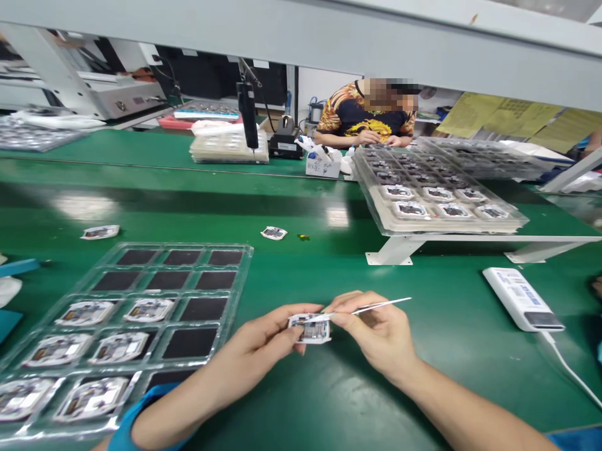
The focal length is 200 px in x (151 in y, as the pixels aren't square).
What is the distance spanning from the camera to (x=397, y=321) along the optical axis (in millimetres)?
197

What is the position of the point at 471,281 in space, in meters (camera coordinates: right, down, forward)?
(0.357, 0.157, 0.363)

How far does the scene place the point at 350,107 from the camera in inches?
36.12

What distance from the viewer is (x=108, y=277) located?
1.257 ft

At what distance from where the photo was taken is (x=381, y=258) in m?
0.397

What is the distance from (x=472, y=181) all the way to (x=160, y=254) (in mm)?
638

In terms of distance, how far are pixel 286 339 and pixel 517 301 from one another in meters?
0.421

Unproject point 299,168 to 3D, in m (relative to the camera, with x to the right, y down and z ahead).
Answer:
(0.001, -0.272, 0.726)

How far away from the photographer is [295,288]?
36.2cm

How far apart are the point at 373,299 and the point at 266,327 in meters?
0.118

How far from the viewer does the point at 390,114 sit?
0.934 m

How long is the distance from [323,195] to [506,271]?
0.585 m

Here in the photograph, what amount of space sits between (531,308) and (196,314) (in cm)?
56.4

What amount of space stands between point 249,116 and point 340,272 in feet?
1.925

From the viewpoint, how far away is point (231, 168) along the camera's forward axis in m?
0.745

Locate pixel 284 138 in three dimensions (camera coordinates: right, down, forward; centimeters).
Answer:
(-5.0, -40.6, 71.7)

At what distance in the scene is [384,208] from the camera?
0.928ft

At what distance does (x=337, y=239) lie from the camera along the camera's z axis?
451mm
